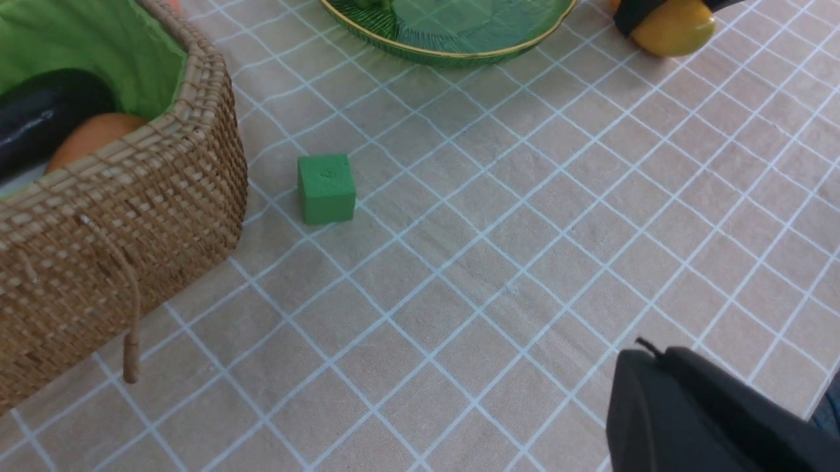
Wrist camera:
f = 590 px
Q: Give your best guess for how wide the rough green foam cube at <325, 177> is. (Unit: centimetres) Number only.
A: 3.7
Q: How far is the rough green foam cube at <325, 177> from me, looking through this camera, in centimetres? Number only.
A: 40.1
